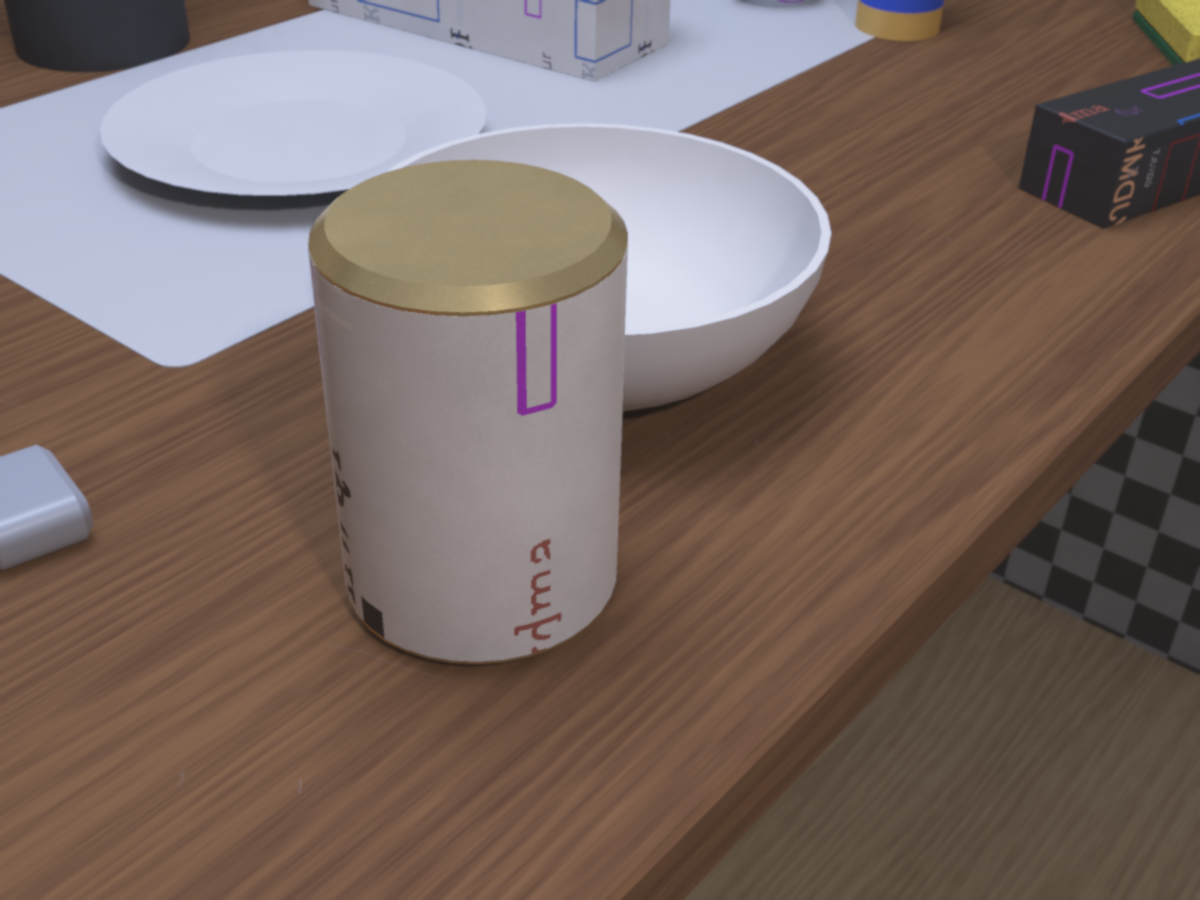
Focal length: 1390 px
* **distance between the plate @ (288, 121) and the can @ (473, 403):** 38 centimetres
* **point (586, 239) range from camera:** 31 centimetres
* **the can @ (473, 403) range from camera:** 31 centimetres
